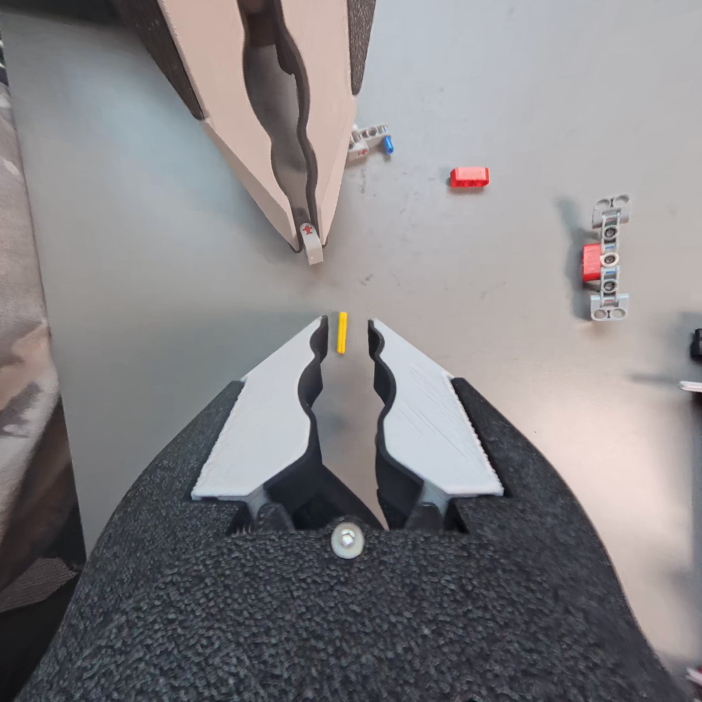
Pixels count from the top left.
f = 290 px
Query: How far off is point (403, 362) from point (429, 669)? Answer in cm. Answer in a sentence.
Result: The direct distance between point (429, 669) and point (403, 362) works out to 7.5 cm.
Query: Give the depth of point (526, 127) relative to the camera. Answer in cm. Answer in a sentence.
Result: Point (526, 127) is at a depth of 18.9 cm.
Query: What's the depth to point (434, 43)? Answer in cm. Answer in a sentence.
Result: In camera coordinates, point (434, 43) has a depth of 19.1 cm.
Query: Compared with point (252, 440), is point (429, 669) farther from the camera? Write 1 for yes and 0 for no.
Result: 0
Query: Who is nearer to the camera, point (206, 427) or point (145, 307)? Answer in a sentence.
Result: The nearer to the camera, of point (206, 427) and point (145, 307), is point (206, 427).
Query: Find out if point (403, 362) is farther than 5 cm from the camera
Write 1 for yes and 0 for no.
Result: 1
